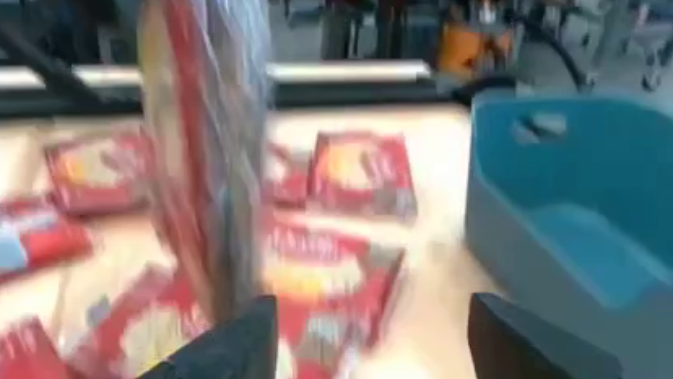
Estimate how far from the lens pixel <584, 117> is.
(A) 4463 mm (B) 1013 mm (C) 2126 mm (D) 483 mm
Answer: (D)
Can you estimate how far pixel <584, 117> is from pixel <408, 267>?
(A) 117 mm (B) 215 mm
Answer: (B)
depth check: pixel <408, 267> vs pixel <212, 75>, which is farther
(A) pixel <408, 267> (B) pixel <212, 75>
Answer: (A)
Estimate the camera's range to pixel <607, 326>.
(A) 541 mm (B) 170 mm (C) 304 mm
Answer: (C)
